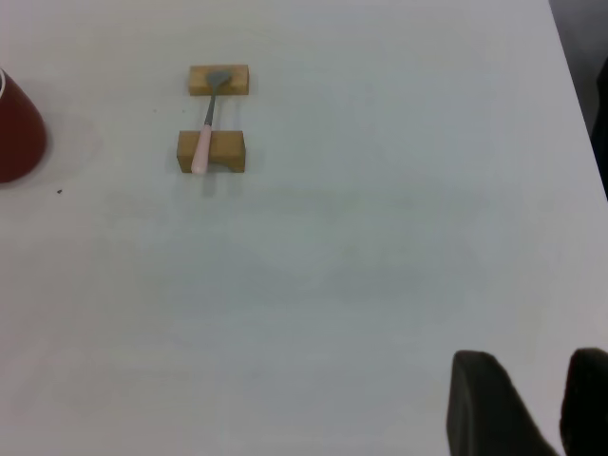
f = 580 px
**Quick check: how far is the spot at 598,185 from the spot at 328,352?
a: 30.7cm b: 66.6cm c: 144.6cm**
a

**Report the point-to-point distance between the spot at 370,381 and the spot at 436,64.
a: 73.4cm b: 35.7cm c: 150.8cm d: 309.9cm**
b

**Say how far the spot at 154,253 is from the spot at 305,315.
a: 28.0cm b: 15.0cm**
b

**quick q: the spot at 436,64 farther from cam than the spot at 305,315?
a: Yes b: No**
a

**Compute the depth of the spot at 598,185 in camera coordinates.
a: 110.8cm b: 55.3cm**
b

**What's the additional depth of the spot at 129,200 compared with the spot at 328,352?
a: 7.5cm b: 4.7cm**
a

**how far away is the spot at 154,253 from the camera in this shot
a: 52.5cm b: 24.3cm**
a

